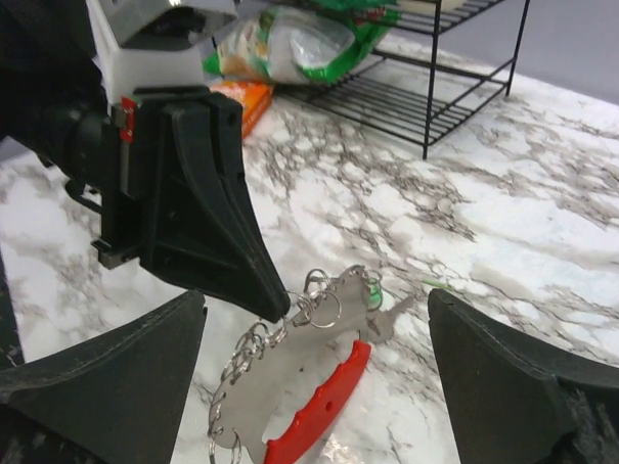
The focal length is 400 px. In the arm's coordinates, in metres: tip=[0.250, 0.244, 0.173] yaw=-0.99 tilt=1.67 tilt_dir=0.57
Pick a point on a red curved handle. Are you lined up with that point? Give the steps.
Red curved handle: pixel (312, 419)
Going straight down, the gripper lands at: (341, 454)
Offset right in the image ≈ -0.016 m
Offset up in the image ≈ 0.009 m
Image right, in the arm's axes = (cos(yaw), sin(yaw)) = (cos(-0.99), sin(-0.99)) = (0.549, -0.836)
Image up, in the arm's axes = (-sin(yaw), cos(yaw)) = (0.836, 0.549)
Move = offset right × image right + offset up × image up = -0.016 × (0.549, -0.836) + 0.009 × (0.836, 0.549) = (-0.001, 0.018) m
Goal = tip + move = (0.250, 0.244) + (-0.001, 0.018) = (0.249, 0.262) m
Distance to move = √((-0.001)² + 0.018²) = 0.018 m
Lined up (within 0.02 m)? 0.018 < 0.02, so yes
